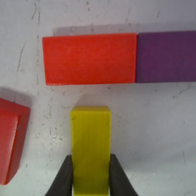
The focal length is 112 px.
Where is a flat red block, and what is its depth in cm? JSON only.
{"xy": [89, 59], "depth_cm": 7.1}
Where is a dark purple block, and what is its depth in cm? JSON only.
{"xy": [184, 56], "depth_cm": 6.9}
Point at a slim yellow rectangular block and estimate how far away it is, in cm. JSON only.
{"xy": [90, 131], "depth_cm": 7.9}
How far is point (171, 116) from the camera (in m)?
0.091
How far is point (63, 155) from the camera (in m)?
0.101
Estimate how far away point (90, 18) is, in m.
0.080
